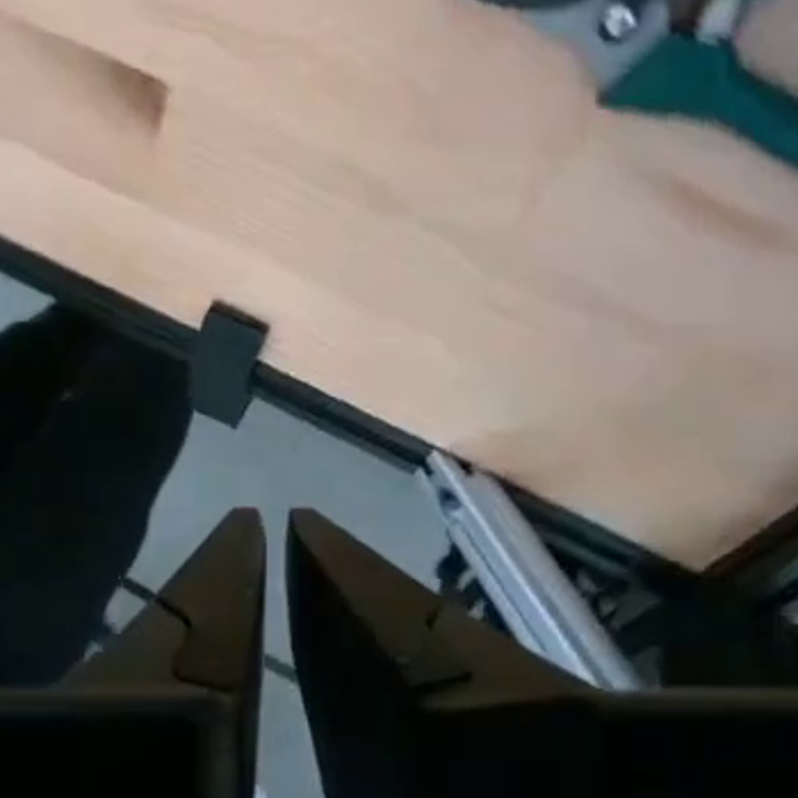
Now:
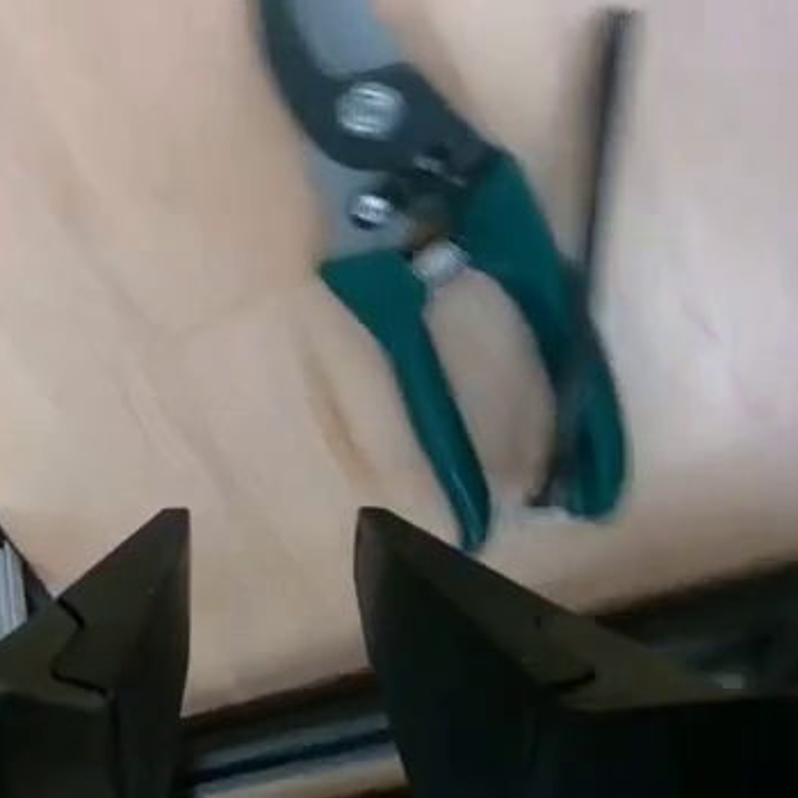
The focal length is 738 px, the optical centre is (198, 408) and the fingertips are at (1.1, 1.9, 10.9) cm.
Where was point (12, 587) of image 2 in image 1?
[501, 504]
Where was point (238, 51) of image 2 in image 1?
out of view
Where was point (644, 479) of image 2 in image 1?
out of view
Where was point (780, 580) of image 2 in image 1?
out of view
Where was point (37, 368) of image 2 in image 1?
[420, 323]
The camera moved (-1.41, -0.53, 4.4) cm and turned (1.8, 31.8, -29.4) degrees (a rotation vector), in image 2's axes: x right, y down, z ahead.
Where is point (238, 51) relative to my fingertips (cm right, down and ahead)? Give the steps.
In image 1: out of view, so can't triangulate
Depth by eye ~ 18.0 cm
Right of the camera = (x - centre x) * depth / focal length = (238 - 198) * 18.0 / 738 = 1.0 cm
Down from the camera = (y - centre y) * depth / focal length = (51 - 408) * 18.0 / 738 = -8.7 cm
From the fingertips = (right, down, depth) - fingertips = (1.0, -8.7, 18.0) - (1.1, 1.9, 10.9) = (-0.1, -10.6, 7.1) cm
Between the fingers? no
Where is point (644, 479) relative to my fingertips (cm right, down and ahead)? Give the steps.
In image 1: out of view, so can't triangulate
Depth by eye ~ 20.1 cm
Right of the camera ~ 12.3 cm
Down from the camera ~ 2.0 cm
From the fingertips = (right, down, depth) - fingertips = (12.3, 2.0, 20.1) - (1.1, 1.9, 10.9) = (11.2, 0.1, 9.2) cm
Between the fingers? no
